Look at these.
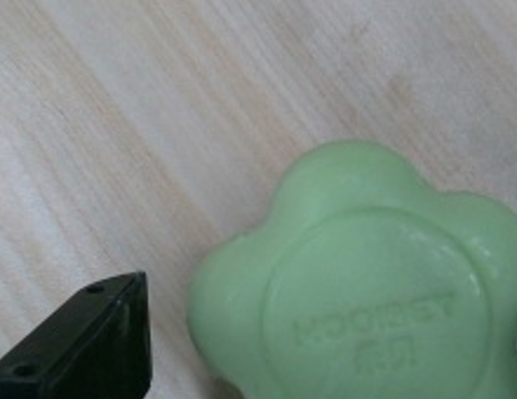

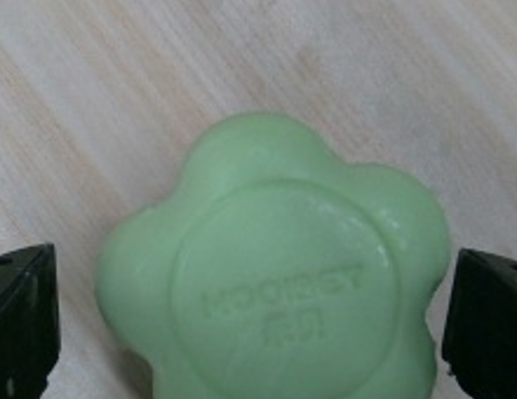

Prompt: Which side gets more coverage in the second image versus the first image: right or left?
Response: right

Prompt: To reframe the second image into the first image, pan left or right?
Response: left

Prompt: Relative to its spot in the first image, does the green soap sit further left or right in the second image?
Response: left

